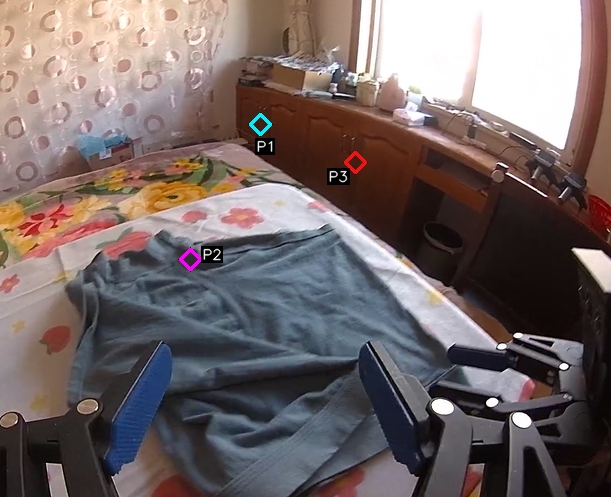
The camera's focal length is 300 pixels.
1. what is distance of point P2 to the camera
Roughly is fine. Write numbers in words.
thirty centimetres
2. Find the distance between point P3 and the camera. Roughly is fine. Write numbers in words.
one hundred forty-eight centimetres
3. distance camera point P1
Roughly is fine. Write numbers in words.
one hundred ninety centimetres
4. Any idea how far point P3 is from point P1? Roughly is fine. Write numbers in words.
eighty centimetres
